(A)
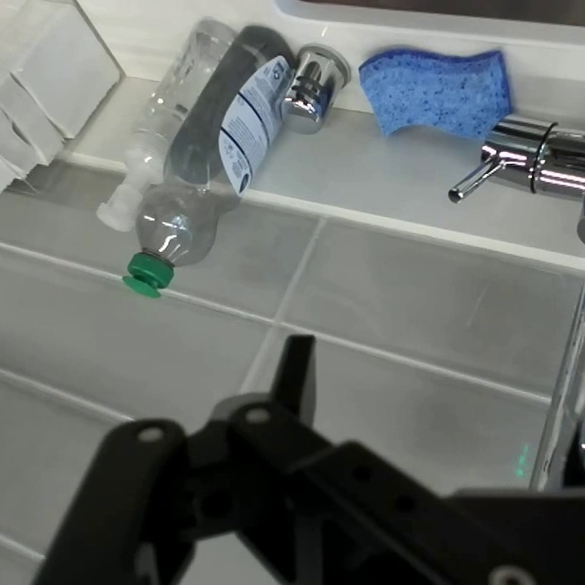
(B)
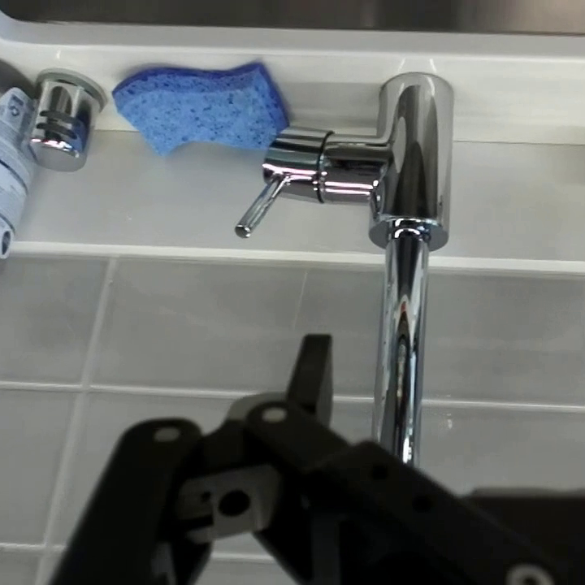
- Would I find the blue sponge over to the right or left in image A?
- Right.
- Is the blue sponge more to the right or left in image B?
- Left.
